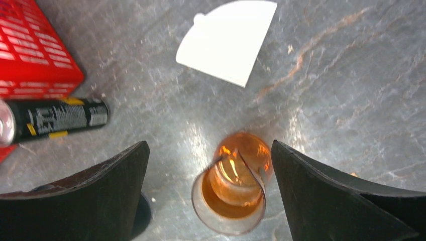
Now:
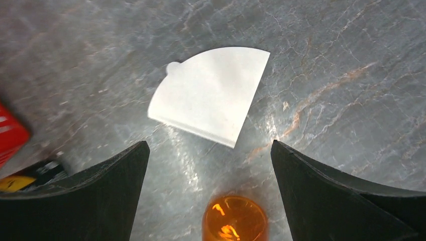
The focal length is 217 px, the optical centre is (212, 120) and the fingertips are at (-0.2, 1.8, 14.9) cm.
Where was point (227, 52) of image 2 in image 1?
[241, 4]
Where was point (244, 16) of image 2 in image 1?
out of view
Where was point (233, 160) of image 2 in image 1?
[244, 100]
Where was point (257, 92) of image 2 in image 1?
[266, 38]
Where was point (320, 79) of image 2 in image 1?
[320, 24]
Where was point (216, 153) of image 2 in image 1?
[229, 93]
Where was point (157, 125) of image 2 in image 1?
[183, 68]
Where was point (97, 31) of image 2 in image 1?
out of view
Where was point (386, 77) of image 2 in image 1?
[381, 20]
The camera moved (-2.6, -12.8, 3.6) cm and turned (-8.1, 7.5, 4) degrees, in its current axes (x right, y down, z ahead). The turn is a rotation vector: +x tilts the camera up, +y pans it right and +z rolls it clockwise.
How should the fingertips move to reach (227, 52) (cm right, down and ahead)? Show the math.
Match in image 1: (241, 4)
Lens distortion: small
With the camera's turn undone = (241, 4) rotated by (8.1, -7.5, -4) degrees = (204, -39)
Disparity in y = -39 − 52 = -91 px
Pixels from centre = -39 − 120 = -159 px
Depth = (focal length × move down − pixels from centre × move ahead) / disparity = (217 × (-12.8) − (-159) × 3.6) / (-91) = (-2777.6 − (-572.4)) / (-91) = -2205.2 / (-91) = 24.2 cm
Right of the camera = (x − centre x) × depth / focal length = (227 − 212) × 24.2 / 217 = 1.7 cm
Down from the camera = (y − centre y) × depth / focal length = (52 − 120) × 24.2 / 217 = -7.6 cm
From the fingertips = (right, down, depth) − fingertips = (1.7, -7.6, 24.2) − (-0.2, 1.8, 14.9) = (1.9, -9.4, 9.3) cm
Between the fingers? no
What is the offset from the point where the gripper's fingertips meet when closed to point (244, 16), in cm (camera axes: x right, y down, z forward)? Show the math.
Match in image 1: out of view, so can't triangulate
Depth by eye ≈ 23.4 cm
Right of the camera ≈ 3.6 cm
Down from the camera ≈ -11.4 cm
From the fingertips = (right, down, depth) − fingertips = (3.6, -11.4, 23.4) − (-0.2, 1.8, 14.9) = (3.8, -13.2, 8.5) cm
Between the fingers? no
